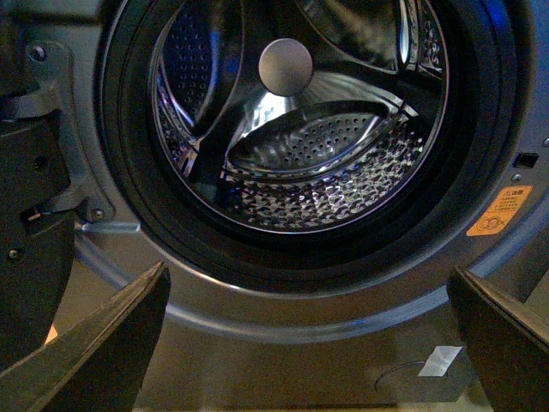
(1) How far off is the drum at (x=317, y=172) from whoever took this picture?
Solution: 63.6 centimetres
(2) Tell which is farther away: the surface at (x=519, y=95) or the surface at (x=370, y=319).
Solution: The surface at (x=370, y=319)
(3) Estimate depth: the surface at (x=142, y=37).
Solution: 26.0 centimetres
